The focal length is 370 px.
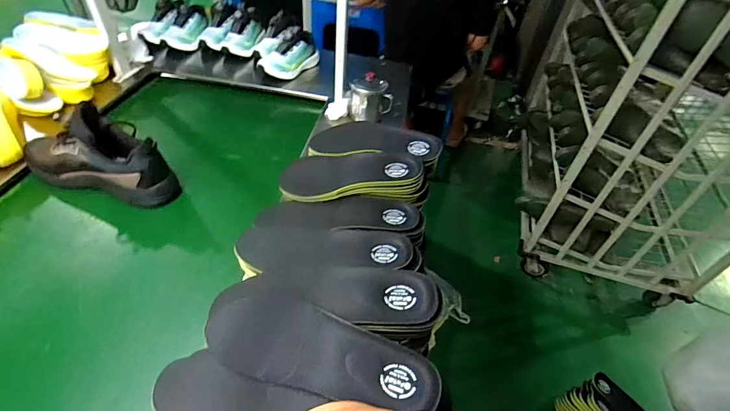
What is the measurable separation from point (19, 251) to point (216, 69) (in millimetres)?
796

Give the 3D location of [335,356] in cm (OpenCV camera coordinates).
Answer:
(-3.7, 19.0, 46.6)

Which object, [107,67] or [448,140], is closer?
[107,67]

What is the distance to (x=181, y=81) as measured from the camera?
1.202 m

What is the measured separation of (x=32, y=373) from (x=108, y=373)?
10.4cm

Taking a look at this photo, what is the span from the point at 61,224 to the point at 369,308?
25.62 inches

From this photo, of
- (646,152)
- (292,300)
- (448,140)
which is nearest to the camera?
(292,300)

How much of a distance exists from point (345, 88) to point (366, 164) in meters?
0.406

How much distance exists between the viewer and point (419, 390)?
0.417m

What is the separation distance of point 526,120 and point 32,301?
2.174m

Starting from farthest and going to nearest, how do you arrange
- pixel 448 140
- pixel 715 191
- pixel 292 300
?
pixel 448 140 > pixel 715 191 > pixel 292 300

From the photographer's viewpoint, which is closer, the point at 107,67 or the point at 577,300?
the point at 107,67

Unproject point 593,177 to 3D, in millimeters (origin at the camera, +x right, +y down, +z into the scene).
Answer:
(811, -100, 1317)

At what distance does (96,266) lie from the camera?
26.35 inches

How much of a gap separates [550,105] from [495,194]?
47.9cm

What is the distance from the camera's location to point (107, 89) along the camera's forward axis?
104.7 centimetres

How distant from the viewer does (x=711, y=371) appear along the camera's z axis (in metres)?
0.986

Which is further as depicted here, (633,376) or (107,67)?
(633,376)

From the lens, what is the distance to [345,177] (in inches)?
27.80

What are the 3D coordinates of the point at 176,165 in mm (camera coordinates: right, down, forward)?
(-447, -94, 878)

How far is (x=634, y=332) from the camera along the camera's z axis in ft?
5.379

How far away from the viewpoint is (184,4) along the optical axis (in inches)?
48.73

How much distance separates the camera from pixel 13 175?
2.590 ft
